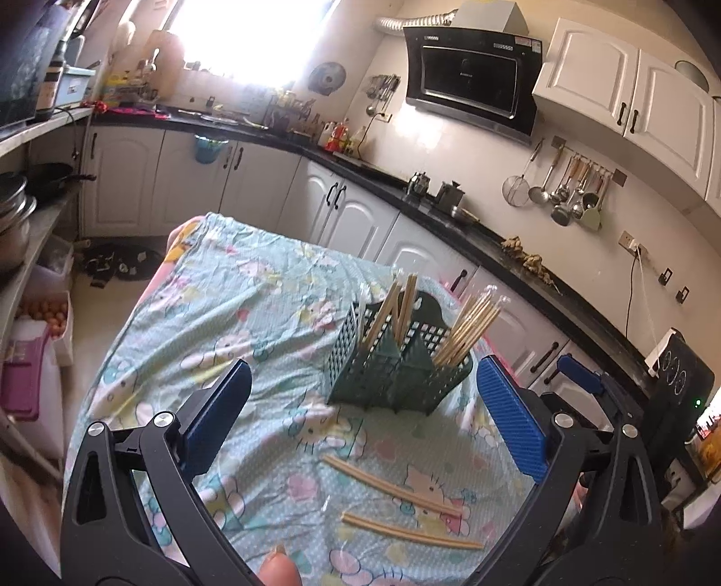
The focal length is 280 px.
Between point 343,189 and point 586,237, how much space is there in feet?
4.008

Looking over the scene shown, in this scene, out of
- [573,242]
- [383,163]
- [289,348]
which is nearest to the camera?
[289,348]

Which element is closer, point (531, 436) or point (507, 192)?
point (531, 436)

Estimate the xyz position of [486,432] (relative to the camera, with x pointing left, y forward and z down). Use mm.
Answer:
(-221, 401, 252)

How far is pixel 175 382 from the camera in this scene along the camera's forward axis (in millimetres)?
262

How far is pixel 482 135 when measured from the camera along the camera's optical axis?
129.3 cm

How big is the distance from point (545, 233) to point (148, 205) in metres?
1.999

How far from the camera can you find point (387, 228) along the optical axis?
1122mm

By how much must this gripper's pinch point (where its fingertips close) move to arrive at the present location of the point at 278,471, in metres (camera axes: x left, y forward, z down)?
(0.085, 0.104, 0.158)

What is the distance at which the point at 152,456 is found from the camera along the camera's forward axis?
0.045 meters

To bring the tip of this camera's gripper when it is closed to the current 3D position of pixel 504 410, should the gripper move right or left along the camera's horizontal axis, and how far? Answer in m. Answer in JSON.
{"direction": "right", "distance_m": 0.053}

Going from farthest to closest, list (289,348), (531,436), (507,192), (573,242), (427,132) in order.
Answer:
1. (427,132)
2. (507,192)
3. (573,242)
4. (289,348)
5. (531,436)

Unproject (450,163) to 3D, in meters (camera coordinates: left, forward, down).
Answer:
(-0.532, 1.456, -0.725)

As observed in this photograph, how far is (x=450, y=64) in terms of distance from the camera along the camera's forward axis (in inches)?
44.60

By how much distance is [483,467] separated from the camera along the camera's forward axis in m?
0.329

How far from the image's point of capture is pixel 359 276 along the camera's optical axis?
0.689 meters

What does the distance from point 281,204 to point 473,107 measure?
4.226ft

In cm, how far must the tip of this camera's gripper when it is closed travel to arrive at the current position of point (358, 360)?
19.0

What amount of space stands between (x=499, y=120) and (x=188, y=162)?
1.611m

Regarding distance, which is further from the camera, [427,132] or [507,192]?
[427,132]

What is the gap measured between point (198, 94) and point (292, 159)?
2.822 feet

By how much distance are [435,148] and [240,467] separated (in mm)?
1759

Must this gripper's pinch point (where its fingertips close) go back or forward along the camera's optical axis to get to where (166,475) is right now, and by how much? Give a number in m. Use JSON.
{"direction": "back", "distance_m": 0.089}

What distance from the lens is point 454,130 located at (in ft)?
4.638

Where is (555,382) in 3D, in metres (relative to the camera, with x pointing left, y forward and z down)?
(-0.612, 0.677, 0.298)

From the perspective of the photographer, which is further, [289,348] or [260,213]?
[260,213]

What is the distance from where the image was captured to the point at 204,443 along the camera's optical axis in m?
0.066
